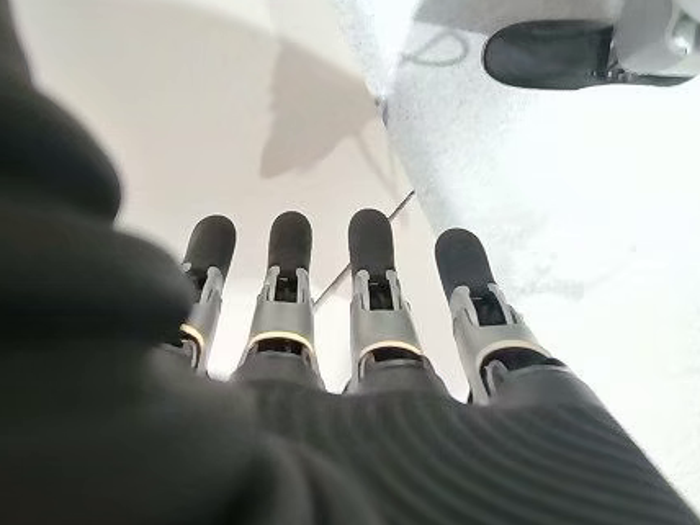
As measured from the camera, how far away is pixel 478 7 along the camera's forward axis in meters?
0.516

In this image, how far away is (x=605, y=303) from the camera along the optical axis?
0.587 metres

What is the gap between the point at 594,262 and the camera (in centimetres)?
57.5

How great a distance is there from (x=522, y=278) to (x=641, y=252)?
0.118 meters

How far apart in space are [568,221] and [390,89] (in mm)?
243

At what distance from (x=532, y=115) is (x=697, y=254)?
218mm

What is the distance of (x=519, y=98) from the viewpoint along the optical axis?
1.759ft

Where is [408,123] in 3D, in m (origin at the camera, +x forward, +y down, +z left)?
(0.565, -0.161, -0.066)

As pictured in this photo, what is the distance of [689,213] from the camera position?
0.541 m

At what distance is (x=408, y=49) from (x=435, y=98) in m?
0.063

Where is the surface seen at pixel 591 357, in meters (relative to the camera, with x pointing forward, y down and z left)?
(0.611, 0.107, -0.272)

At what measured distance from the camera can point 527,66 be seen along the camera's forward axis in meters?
0.498

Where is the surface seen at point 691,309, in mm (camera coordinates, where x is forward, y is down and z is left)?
(571, 48, -355)

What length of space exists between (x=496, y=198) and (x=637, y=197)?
13.3cm

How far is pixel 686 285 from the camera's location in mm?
564

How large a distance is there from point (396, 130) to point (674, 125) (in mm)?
267

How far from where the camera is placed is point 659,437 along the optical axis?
62.4 cm

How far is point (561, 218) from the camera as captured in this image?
56.6 centimetres
